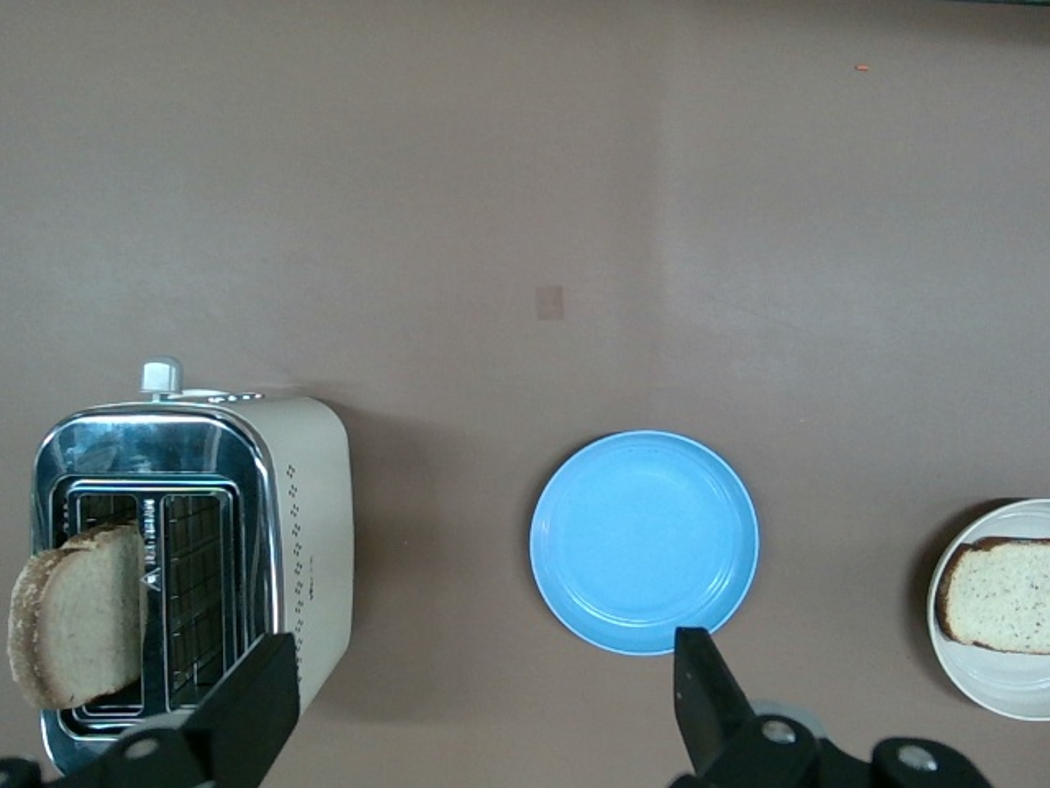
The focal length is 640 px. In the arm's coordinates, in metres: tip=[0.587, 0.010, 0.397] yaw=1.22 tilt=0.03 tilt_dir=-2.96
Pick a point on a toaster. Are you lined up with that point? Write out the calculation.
Toaster: at (232, 483)
Spot straight below the gripper: (526, 440)
Gap right in the image ≈ -0.177 m
Gap up in the image ≈ -0.001 m
Image right, in the arm's axes = (cos(yaw), sin(yaw)) = (cos(1.22), sin(1.22)) = (0.344, 0.939)
Image up, in the arm's axes = (-sin(yaw), cos(yaw)) = (-0.939, 0.344)
Move = gap right * image right + gap up * image up = -0.177 * (0.344, 0.939) + (-0.001) * (-0.939, 0.344) = (-0.060, -0.167) m
Target = tip + move = (0.587, 0.010) + (-0.060, -0.167) = (0.527, -0.157) m
Length of the move = sqrt((-0.060)^2 + (-0.167)^2) = 0.177 m
Lined up (within 0.02 m)? 0.177 >= 0.02, so no
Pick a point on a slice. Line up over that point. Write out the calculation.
Slice: at (74, 624)
Spot straight below the gripper: (526, 440)
Gap right in the image ≈ -0.260 m
Gap up in the image ≈ -0.077 m
Image right, in the arm's axes = (cos(yaw), sin(yaw)) = (cos(1.22), sin(1.22)) = (0.344, 0.939)
Image up, in the arm's axes = (-sin(yaw), cos(yaw)) = (-0.939, 0.344)
Move = gap right * image right + gap up * image up = -0.260 * (0.344, 0.939) + (-0.077) * (-0.939, 0.344) = (-0.017, -0.271) m
Target = tip + move = (0.587, 0.010) + (-0.017, -0.271) = (0.570, -0.261) m
Length of the move = sqrt((-0.017)^2 + (-0.271)^2) = 0.272 m
Lined up to begin with (within 0.02 m)? 0.272 >= 0.02, so no
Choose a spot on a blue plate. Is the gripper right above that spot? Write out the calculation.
Blue plate: at (643, 545)
Spot straight below the gripper: (526, 440)
Gap right in the image ≈ 0.104 m
Gap up in the image ≈ -0.096 m
Image right, in the arm's axes = (cos(yaw), sin(yaw)) = (cos(1.22), sin(1.22)) = (0.344, 0.939)
Image up, in the arm's axes = (-sin(yaw), cos(yaw)) = (-0.939, 0.344)
Move = gap right * image right + gap up * image up = 0.104 * (0.344, 0.939) + (-0.096) * (-0.939, 0.344) = (0.126, 0.065) m
Target = tip + move = (0.587, 0.010) + (0.126, 0.065) = (0.713, 0.075) m
Length of the move = sqrt(0.126^2 + 0.065^2) = 0.142 m
Lined up (within 0.02 m)? 0.142 >= 0.02, so no
